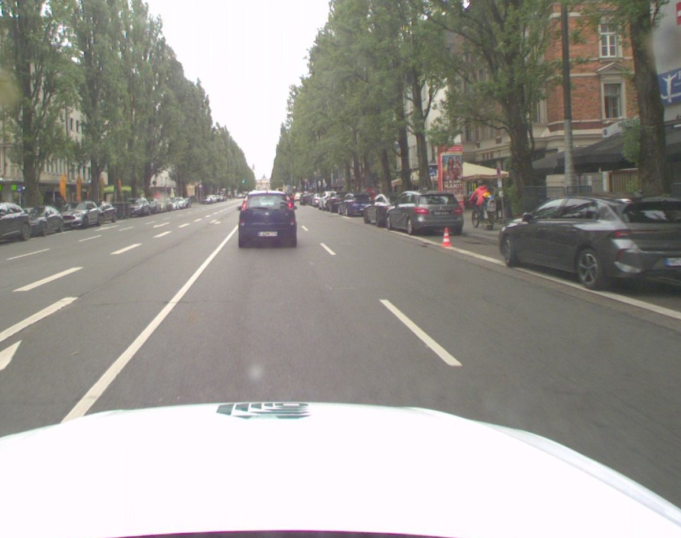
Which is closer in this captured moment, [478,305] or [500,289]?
[478,305]

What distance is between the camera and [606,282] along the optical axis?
8.95m

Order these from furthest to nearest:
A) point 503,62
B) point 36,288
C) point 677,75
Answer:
point 677,75, point 503,62, point 36,288

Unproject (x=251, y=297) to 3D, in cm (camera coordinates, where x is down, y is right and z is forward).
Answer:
(40, -136, 818)

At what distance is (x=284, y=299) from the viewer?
8077mm

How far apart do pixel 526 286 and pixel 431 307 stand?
7.66ft

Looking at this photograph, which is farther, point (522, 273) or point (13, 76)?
point (13, 76)

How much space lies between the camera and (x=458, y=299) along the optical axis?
8.32 m

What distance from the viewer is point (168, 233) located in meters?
22.6

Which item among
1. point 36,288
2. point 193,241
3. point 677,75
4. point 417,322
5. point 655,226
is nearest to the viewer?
point 417,322

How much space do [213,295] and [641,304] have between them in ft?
18.9

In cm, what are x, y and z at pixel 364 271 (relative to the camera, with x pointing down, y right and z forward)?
(3, 37, 1103)

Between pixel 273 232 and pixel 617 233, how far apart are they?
854cm

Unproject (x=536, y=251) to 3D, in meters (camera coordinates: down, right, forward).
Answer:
(-0.37, 3.37, 10.69)

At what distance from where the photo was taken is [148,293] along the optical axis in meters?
8.45

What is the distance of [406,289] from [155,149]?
68616 mm

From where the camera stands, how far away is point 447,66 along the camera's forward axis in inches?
989

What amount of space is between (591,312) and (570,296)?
115 centimetres

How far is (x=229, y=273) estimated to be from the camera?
10.6 metres

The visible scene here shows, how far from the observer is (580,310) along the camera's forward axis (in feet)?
24.9

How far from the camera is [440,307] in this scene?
771cm

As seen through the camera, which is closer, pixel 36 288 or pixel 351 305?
pixel 351 305

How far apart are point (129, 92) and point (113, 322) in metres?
64.6
